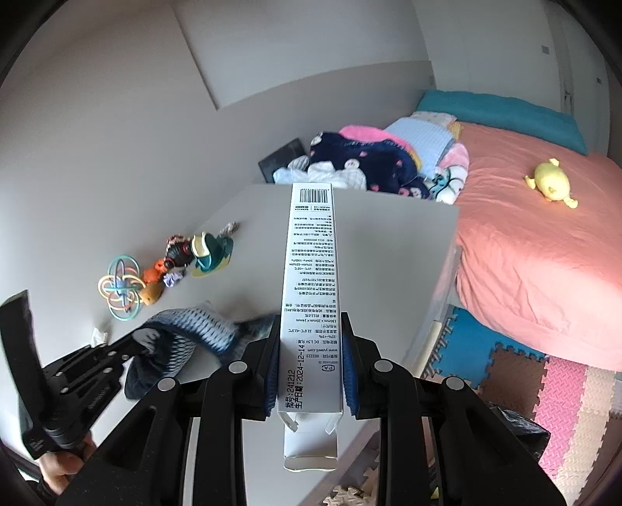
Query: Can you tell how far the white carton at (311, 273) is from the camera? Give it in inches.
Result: 4.7 inches
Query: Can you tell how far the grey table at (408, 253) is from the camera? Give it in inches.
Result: 10.5 inches
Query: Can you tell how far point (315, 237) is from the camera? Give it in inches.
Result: 5.1 inches
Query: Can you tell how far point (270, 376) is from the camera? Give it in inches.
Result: 3.1 inches
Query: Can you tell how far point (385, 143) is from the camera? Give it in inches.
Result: 21.1 inches
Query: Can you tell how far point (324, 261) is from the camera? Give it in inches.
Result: 4.8 inches
